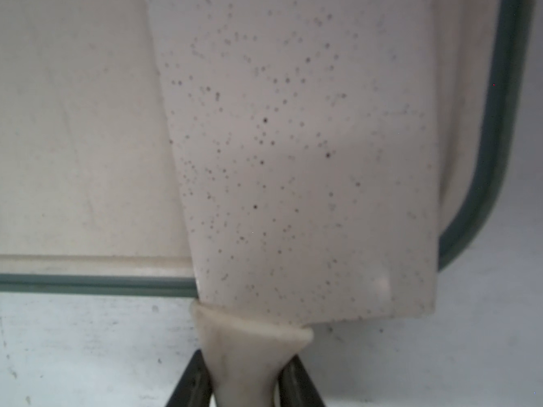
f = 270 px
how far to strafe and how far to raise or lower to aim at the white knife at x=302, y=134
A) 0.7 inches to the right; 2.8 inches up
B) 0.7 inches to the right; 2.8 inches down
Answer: A) 0.7 inches to the right; 2.8 inches up
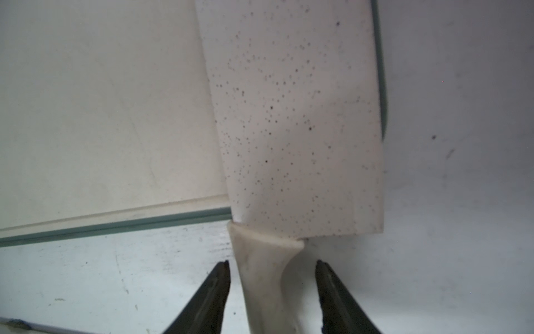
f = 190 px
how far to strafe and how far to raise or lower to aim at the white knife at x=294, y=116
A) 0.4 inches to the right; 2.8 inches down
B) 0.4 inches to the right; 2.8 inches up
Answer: B) 0.4 inches to the right; 2.8 inches up
